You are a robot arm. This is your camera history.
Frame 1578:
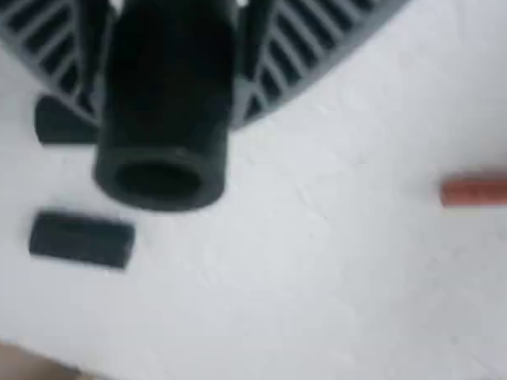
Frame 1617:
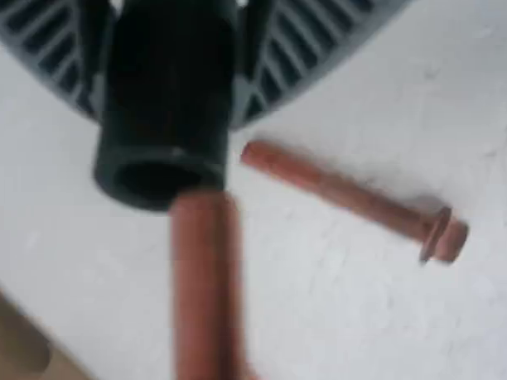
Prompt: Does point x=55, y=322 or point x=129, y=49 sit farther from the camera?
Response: point x=55, y=322

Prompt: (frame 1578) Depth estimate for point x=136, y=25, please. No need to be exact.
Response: 3 in

